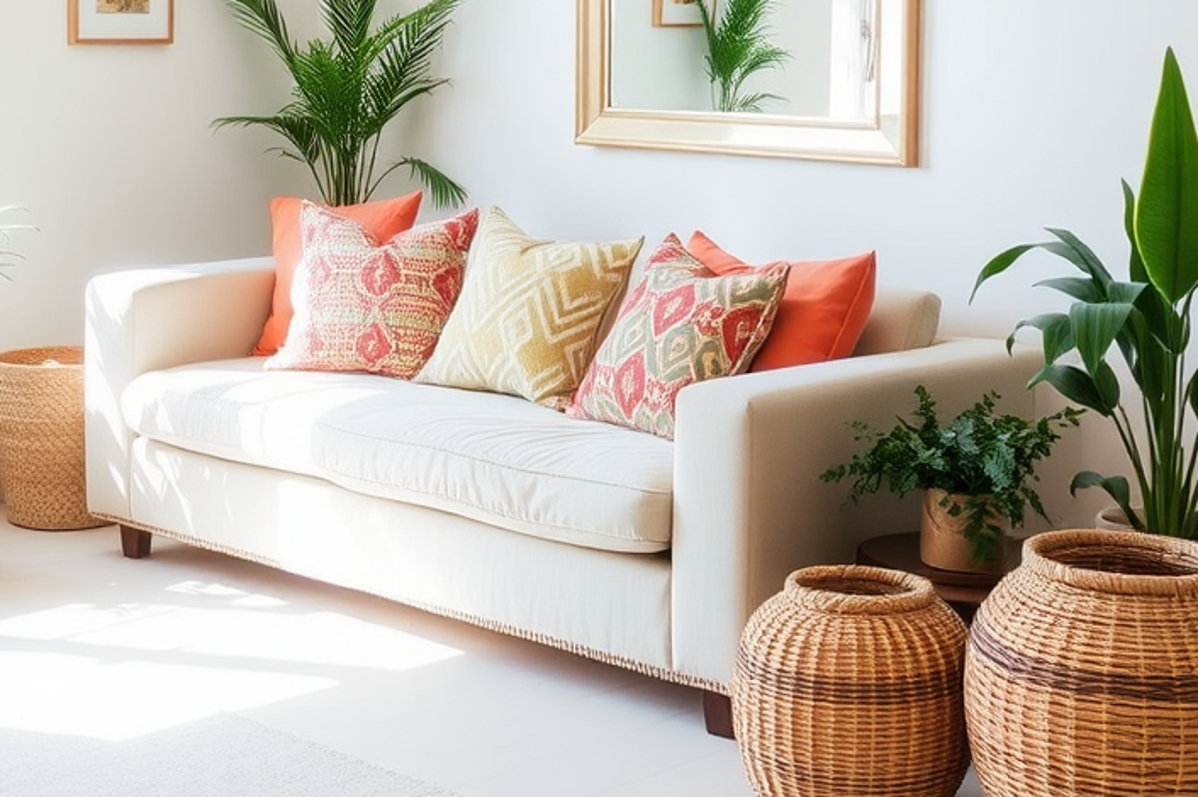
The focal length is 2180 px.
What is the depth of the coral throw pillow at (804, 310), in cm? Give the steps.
Opposite edges: (690, 252), (875, 253)
True span: about 38.1 cm
Apparent span = sqrt((875 - 690)^2 + (253 - 252)^2) = 185 px
Distance from the camera = focal length * true span / apparent span = 2180 * 38.1 / 185 = 449.0 cm
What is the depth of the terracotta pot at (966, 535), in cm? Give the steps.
Opposite edges: (961, 494), (961, 572)
True span: about 14.2 cm
Apparent span = 572 - 494 = 78 px
Distance from the camera = focal length * true span / apparent span = 2180 * 14.2 / 78 = 396.9 cm
